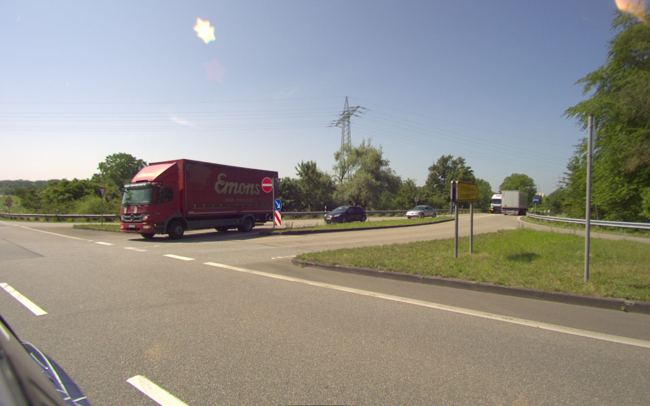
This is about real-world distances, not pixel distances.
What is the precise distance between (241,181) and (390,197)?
35344 millimetres

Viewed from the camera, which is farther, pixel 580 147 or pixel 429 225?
pixel 580 147

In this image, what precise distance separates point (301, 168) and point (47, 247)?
37408 mm

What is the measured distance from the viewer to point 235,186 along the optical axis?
18.5m

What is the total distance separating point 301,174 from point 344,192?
6677 millimetres

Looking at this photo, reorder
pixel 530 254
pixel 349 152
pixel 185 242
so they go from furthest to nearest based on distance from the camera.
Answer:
pixel 349 152 > pixel 185 242 > pixel 530 254

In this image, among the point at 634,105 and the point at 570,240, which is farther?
the point at 634,105

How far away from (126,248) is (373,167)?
41826 mm

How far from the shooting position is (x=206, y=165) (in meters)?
16.7

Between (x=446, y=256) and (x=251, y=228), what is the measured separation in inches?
526

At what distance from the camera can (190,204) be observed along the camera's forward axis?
15.9 metres

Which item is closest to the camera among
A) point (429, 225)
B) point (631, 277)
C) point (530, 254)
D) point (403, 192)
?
point (631, 277)

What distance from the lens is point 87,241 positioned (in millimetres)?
14420

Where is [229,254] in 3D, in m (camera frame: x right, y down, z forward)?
(-2.80, 1.57, 10.39)

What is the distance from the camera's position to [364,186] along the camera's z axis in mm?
48444

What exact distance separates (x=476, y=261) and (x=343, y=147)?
51.9 m

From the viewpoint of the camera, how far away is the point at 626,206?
35.4m

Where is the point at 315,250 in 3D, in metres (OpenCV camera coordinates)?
(-0.15, 1.57, 11.20)

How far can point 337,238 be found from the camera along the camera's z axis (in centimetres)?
1514

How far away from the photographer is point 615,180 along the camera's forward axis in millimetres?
26715

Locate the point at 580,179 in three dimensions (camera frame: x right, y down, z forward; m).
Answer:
(29.30, -2.41, 38.07)

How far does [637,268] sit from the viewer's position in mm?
6850

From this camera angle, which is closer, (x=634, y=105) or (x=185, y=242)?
(x=185, y=242)
